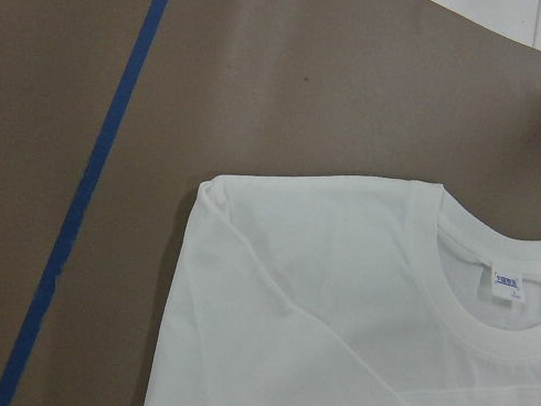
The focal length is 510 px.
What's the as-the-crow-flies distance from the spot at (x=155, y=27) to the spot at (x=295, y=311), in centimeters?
22.1

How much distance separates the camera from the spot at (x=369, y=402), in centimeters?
35.6

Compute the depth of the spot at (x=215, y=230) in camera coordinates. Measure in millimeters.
343

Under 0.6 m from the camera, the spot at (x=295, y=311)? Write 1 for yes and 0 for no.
1

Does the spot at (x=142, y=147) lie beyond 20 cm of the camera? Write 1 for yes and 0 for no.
1

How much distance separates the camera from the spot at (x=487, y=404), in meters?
0.386

